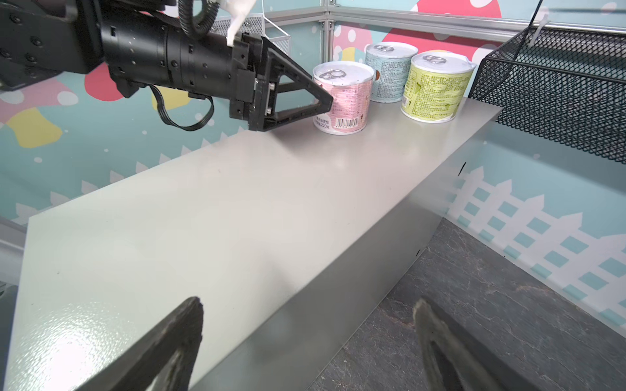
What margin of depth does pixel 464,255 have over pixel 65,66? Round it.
39 centimeters

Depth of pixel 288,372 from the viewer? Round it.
24 centimeters

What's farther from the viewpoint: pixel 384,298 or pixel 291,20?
Pixel 291,20

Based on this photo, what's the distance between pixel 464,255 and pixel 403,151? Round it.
45 centimeters

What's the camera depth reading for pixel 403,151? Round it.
25 centimeters

